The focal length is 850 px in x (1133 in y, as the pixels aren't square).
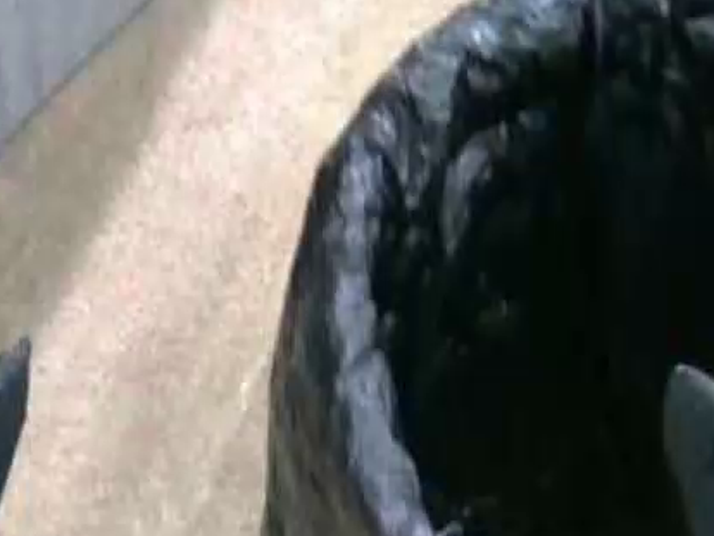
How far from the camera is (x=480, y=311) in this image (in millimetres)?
375

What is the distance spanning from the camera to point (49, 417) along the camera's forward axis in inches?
20.26

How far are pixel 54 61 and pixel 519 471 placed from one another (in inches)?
16.75

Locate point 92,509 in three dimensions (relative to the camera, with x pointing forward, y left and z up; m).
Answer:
(0.484, 0.158, -0.108)

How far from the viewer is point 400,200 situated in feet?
0.91

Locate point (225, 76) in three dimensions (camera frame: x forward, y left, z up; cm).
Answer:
(70.7, 11.1, 11.7)

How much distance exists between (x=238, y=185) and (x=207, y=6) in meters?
0.17

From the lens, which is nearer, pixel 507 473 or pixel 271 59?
pixel 507 473

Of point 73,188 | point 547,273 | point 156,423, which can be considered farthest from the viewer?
point 73,188

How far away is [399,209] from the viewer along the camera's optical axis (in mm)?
277

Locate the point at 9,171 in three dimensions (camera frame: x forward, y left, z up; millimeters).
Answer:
(620, 261, 54)

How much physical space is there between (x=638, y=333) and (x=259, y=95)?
0.39 metres

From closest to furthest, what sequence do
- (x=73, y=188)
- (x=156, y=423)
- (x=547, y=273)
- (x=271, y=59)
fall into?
(x=547, y=273)
(x=156, y=423)
(x=73, y=188)
(x=271, y=59)

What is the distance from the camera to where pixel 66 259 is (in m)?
0.58

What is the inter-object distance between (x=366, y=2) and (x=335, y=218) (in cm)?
55.7

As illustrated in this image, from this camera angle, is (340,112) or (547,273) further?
(340,112)

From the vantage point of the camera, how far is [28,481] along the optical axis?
0.49 metres

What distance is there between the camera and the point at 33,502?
48.3cm

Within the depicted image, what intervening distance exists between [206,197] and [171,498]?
197mm

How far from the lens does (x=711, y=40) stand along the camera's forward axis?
1.086 ft

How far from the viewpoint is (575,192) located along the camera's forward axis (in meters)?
0.35

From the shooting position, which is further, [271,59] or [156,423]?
[271,59]

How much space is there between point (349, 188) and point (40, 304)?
372mm
